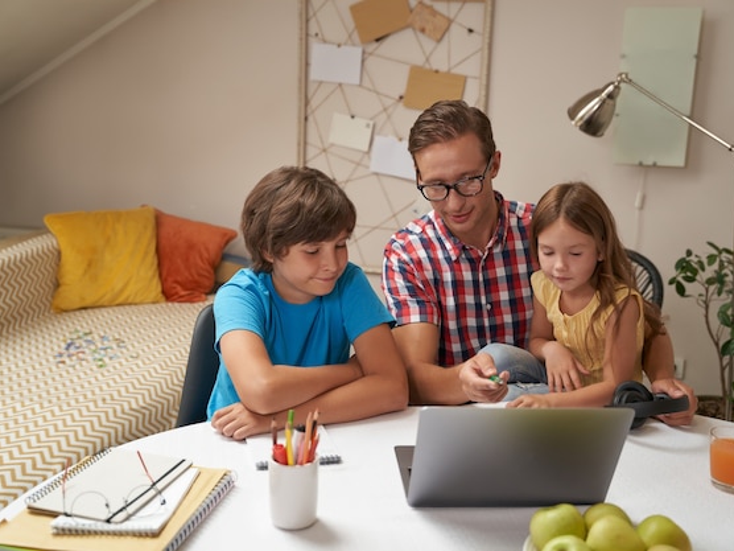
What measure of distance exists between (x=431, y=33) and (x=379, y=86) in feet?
1.00

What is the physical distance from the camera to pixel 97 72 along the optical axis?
3.61 m

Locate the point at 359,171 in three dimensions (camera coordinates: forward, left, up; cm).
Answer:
(340, 3, 46)

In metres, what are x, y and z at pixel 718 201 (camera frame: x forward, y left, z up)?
(3.12, -1.42, 0.30)

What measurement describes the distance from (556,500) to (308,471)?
357 mm

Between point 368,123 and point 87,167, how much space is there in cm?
141

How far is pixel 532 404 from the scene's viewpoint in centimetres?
134

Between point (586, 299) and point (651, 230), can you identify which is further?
point (651, 230)

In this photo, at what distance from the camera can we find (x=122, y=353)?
9.04 ft

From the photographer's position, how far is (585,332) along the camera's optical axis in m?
1.61

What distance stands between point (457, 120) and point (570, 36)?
1.64 metres

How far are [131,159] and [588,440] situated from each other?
309 centimetres

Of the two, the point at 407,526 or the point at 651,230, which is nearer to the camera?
the point at 407,526

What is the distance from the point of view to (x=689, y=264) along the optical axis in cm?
278

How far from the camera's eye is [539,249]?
1655mm

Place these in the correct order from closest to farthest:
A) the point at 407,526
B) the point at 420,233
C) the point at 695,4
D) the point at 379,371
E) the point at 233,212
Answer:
the point at 407,526 < the point at 379,371 < the point at 420,233 < the point at 695,4 < the point at 233,212

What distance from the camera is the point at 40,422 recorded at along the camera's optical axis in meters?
2.22

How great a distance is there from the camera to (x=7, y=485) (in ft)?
6.30

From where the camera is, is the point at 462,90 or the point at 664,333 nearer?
the point at 664,333

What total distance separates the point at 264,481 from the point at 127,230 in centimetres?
243

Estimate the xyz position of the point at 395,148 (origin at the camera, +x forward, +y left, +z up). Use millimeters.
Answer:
(3331, -122, 544)

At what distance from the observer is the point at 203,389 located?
5.19ft

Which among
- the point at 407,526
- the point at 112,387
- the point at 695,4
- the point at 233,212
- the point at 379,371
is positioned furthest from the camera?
the point at 233,212
